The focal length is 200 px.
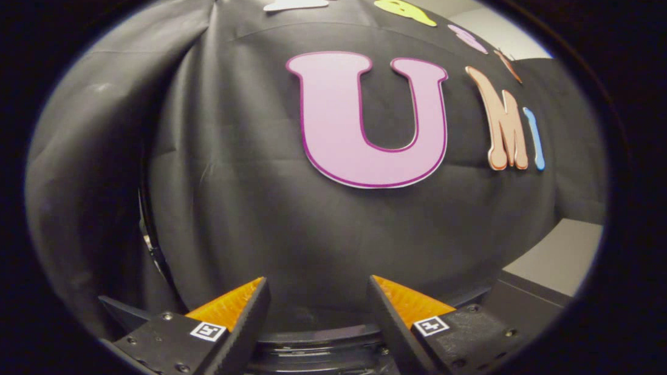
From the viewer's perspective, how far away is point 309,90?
28.0cm

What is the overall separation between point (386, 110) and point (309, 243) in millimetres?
270

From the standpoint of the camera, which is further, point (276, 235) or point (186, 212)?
point (276, 235)

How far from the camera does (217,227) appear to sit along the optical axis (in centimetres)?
25.3

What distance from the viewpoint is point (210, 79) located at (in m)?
0.246

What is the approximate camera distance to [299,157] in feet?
0.940

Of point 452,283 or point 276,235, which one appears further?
point 452,283

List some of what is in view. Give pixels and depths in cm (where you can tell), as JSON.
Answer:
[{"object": "booth cloth", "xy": [268, 216], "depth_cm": 27.9}, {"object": "washing machine", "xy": [316, 361]}, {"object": "black booth wall", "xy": [243, 204], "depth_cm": 27.0}, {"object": "ledge", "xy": [559, 258]}]

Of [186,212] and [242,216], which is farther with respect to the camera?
[242,216]

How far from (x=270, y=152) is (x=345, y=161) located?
111 mm

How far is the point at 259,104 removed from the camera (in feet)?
0.901

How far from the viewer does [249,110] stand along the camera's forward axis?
272 millimetres

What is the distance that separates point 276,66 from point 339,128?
0.178 m

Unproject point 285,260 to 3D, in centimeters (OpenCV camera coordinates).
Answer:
(-7.4, 12.9, 28.4)

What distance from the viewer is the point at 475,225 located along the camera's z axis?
1.094ft

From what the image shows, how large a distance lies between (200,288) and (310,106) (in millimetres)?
373

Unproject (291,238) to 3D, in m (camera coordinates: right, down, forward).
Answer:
(-0.062, 0.087, 0.286)

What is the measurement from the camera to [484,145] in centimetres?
31.9
